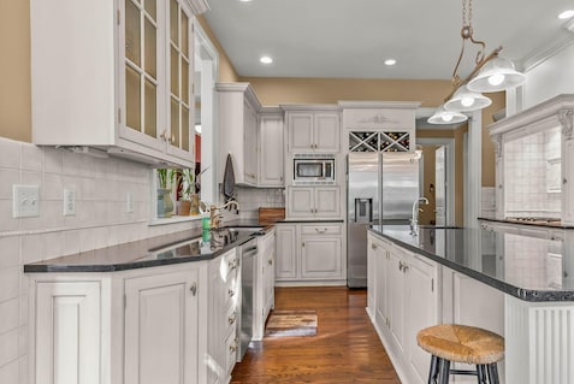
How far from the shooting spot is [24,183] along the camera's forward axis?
1.66m

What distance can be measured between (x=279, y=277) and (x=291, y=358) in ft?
8.46

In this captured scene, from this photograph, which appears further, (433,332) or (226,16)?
(226,16)

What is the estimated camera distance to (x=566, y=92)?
4312 millimetres

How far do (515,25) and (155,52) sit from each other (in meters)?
3.97

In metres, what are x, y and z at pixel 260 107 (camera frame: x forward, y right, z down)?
(5.70, -0.36, -1.21)

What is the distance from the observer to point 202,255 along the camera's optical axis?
1874mm

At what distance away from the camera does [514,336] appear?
102cm

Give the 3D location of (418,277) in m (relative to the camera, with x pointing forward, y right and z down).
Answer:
(2.03, 0.71, 0.46)

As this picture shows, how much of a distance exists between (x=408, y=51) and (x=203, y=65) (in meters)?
2.56

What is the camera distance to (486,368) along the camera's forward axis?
135 centimetres

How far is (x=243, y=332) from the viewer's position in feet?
9.29

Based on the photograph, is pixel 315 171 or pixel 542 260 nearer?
pixel 542 260

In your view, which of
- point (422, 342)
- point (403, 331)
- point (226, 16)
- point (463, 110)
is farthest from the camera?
point (226, 16)

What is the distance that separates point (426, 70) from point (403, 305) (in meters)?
4.34

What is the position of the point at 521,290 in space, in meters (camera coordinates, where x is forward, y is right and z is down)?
(0.95, 0.61, 0.26)

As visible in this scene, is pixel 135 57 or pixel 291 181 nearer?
pixel 135 57

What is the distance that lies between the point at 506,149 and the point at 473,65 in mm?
1287

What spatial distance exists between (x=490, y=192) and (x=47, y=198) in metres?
5.96

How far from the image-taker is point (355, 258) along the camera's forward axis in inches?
205

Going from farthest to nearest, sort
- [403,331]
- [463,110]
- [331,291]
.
[331,291]
[463,110]
[403,331]

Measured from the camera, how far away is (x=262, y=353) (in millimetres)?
2939

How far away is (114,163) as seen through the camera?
2.28m
